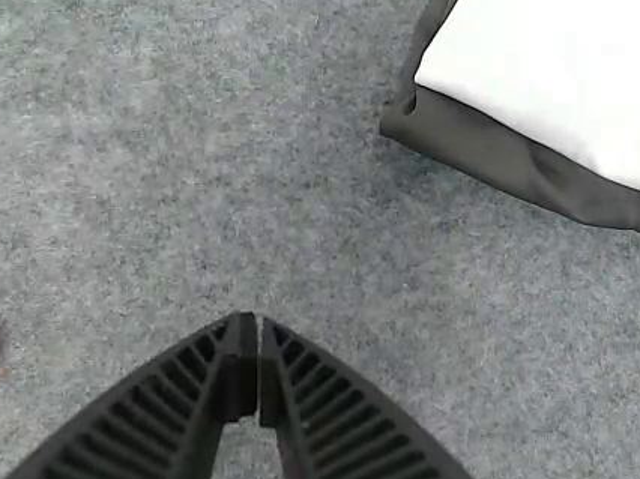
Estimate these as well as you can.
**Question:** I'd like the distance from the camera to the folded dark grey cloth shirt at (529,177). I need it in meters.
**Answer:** approximately 0.277m

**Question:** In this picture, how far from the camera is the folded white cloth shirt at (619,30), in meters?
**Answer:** approximately 0.267m

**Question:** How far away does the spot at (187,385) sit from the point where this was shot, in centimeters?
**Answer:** approximately 11.5cm

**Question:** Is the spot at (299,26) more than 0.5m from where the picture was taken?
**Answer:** no

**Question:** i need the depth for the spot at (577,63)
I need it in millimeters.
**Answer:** approximately 267mm

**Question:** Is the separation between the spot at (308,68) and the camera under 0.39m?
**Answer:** yes

